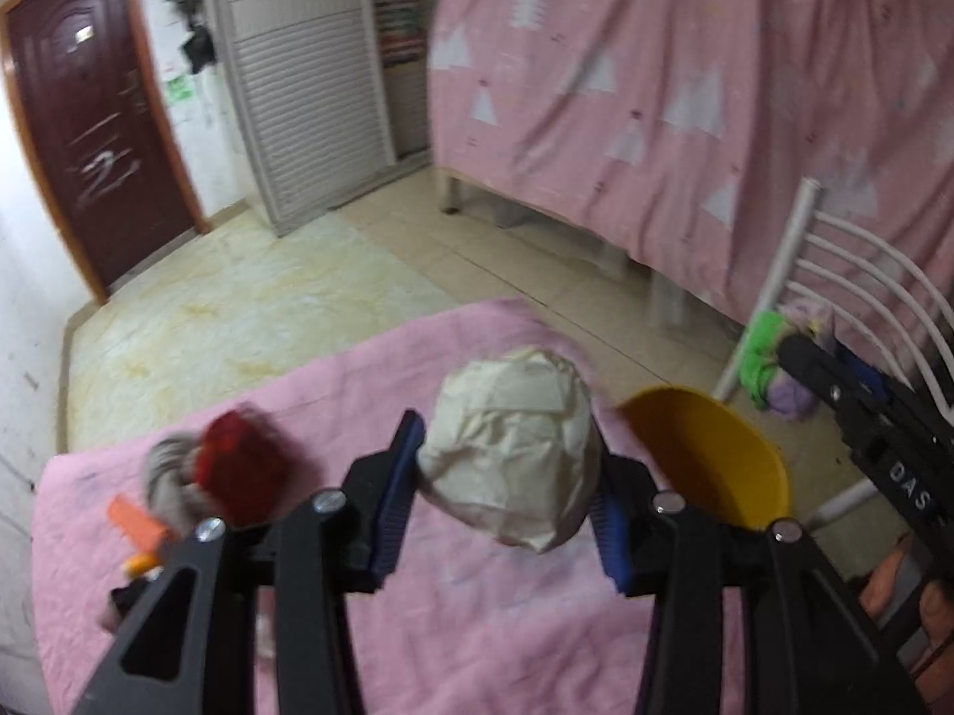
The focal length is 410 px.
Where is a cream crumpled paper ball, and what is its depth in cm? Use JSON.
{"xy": [512, 441], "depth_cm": 8.3}
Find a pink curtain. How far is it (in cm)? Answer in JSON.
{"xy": [727, 73], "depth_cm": 83.0}
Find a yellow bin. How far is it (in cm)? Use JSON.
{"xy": [713, 461], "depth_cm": 43.6}
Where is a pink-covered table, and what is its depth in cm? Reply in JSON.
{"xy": [492, 642], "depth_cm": 17.7}
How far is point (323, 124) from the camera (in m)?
1.743
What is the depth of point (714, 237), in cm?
104.8
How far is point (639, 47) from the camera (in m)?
0.963
